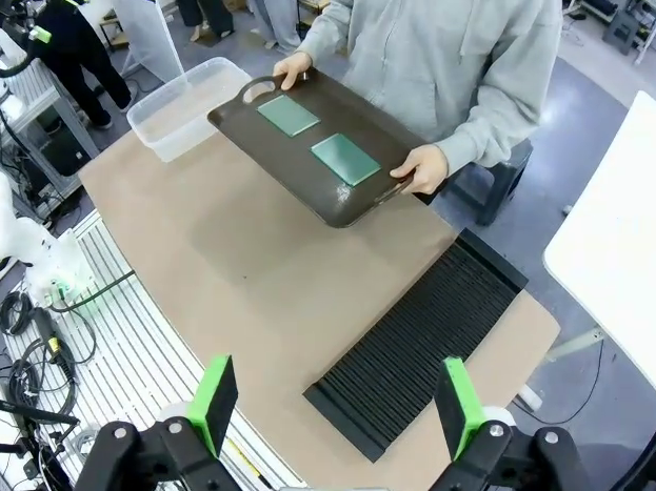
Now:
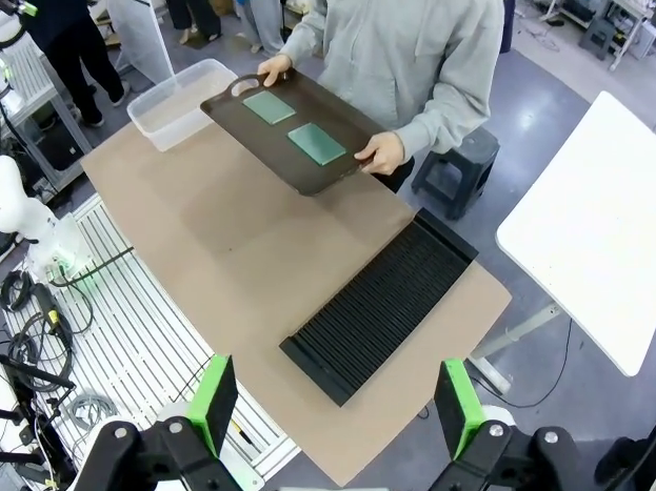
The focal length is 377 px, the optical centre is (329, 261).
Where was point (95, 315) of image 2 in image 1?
[98, 344]
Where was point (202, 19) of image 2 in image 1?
[213, 16]
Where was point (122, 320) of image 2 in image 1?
[128, 349]
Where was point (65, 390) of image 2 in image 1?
[70, 425]
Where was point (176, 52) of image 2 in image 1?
[186, 50]
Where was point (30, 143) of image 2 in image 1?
[33, 149]
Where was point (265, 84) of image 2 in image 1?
[283, 87]
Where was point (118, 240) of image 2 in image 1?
[122, 260]
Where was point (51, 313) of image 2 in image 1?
[51, 341]
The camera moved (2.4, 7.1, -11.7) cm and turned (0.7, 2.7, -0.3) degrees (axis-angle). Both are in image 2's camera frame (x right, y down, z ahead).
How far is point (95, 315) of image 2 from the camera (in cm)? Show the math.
Match in image 1: (98, 344)
Lens distortion: too large to triangulate
Estimated depth: about 94.1 cm
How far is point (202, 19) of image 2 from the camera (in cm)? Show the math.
Match in image 1: (213, 16)
Lens distortion: too large to triangulate
Estimated depth: about 232.0 cm
